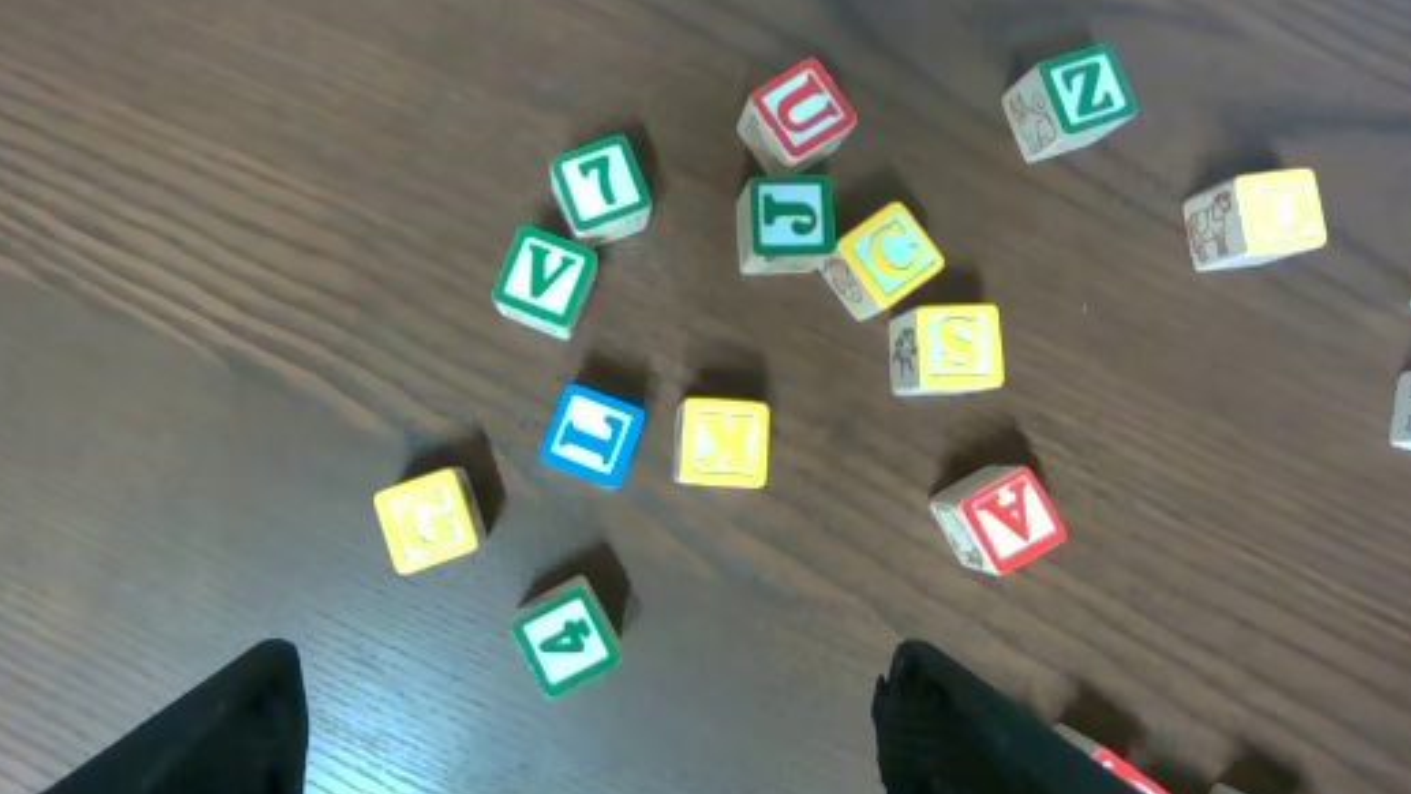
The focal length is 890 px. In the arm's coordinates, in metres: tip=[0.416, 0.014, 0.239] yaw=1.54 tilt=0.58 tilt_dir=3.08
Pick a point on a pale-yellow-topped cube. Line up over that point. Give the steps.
Pale-yellow-topped cube: pixel (424, 506)
Going straight down, the gripper lands at: (567, 547)
Error right in the picture ≈ -0.050 m
Error up in the picture ≈ 0.015 m
Picture right, in the arm's axes = (cos(yaw), sin(yaw)) = (cos(1.54), sin(1.54)) = (0.031, 1.000)
Picture up, in the arm's axes = (-sin(yaw), cos(yaw)) = (-1.000, 0.031)
Move = error right * picture right + error up * picture up = -0.050 * (0.031, 1.000) + 0.015 * (-1.000, 0.031) = (-0.017, -0.050) m
Target = tip + move = (0.416, 0.014) + (-0.017, -0.050) = (0.399, -0.036) m
Distance to move = sqrt((-0.017)^2 + (-0.050)^2) = 0.053 m
Lined up before the move (within 0.02 m)? 0.053 >= 0.02, so no
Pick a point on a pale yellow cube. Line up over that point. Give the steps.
Pale yellow cube: pixel (945, 336)
Going straight down, the gripper lands at: (567, 547)
Error right in the picture ≈ 0.134 m
Error up in the picture ≈ 0.076 m
Picture right, in the arm's axes = (cos(yaw), sin(yaw)) = (cos(1.54), sin(1.54)) = (0.031, 1.000)
Picture up, in the arm's axes = (-sin(yaw), cos(yaw)) = (-1.000, 0.031)
Move = error right * picture right + error up * picture up = 0.134 * (0.031, 1.000) + 0.076 * (-1.000, 0.031) = (-0.072, 0.136) m
Target = tip + move = (0.416, 0.014) + (-0.072, 0.136) = (0.344, 0.150) m
Distance to move = sqrt((-0.072)^2 + 0.136^2) = 0.154 m
Lined up before the move (within 0.02 m)? 0.154 >= 0.02, so no
